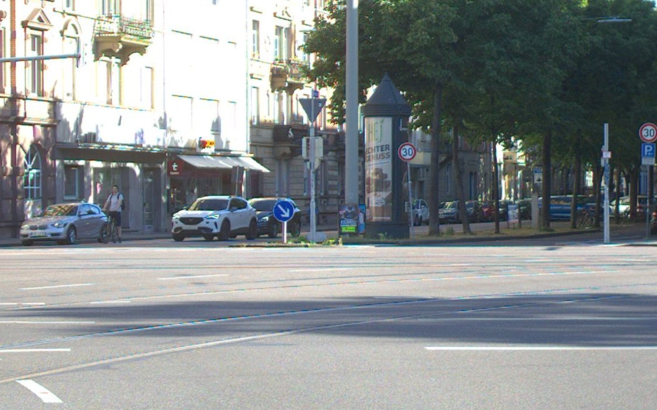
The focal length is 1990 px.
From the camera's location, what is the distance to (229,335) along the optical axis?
18.2 meters

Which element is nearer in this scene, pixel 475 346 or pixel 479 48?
pixel 475 346

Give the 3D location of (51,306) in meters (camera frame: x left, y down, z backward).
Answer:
(3.17, 1.15, -22.78)

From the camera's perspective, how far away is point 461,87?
70.5m

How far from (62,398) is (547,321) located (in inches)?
315

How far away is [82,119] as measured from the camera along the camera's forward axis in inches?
3050

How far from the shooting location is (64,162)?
7628 centimetres

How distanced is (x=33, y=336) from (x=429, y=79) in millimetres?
53027

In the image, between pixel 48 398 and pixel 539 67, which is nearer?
pixel 48 398

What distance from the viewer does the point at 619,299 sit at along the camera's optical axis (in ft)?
77.0

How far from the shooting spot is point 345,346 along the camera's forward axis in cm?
1710

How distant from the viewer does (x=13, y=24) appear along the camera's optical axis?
72404 millimetres

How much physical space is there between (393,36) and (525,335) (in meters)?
50.8

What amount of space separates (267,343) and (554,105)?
191ft

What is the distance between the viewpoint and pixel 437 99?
7476 cm

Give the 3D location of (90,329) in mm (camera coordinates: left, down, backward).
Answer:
(2254, 1175, -18854)

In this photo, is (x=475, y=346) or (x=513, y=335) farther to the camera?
(x=513, y=335)

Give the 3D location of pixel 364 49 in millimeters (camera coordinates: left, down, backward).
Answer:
(-1116, -4795, -61591)

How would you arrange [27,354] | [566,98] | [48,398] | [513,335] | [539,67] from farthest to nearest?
[566,98]
[539,67]
[513,335]
[27,354]
[48,398]

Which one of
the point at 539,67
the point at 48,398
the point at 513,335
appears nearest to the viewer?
the point at 48,398

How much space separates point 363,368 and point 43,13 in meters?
60.7

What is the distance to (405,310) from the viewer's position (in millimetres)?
21556

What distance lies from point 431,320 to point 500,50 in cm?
4915
